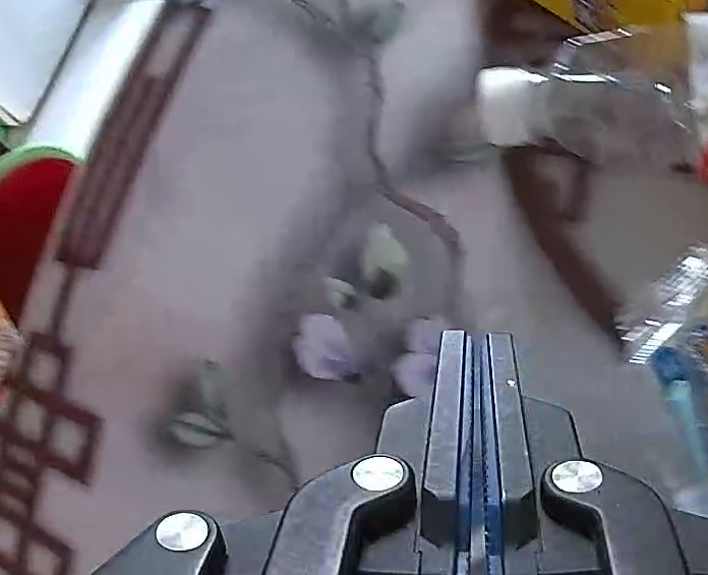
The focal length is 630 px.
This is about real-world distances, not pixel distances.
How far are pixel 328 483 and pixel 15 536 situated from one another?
0.995ft

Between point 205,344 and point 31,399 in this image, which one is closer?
point 205,344

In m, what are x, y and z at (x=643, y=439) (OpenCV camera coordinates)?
(0.103, 0.059, 0.209)

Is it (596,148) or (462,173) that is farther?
(462,173)

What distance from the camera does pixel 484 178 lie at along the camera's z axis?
26.3 centimetres

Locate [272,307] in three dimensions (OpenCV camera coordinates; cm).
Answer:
(-3.7, 1.0, 28.0)

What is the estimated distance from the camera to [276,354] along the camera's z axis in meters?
0.27

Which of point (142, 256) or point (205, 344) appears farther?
point (142, 256)

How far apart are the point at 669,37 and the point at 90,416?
316 millimetres

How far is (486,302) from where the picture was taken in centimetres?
24.6

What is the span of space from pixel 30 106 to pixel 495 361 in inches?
74.29

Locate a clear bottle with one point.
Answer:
[698, 102]

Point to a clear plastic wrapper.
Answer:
[687, 375]

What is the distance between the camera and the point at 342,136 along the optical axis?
0.30 metres

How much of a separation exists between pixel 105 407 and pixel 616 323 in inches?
9.47

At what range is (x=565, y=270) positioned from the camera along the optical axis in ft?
0.78

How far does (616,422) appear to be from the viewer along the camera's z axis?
0.21 metres

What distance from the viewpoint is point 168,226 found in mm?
316

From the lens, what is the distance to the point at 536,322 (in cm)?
23.7
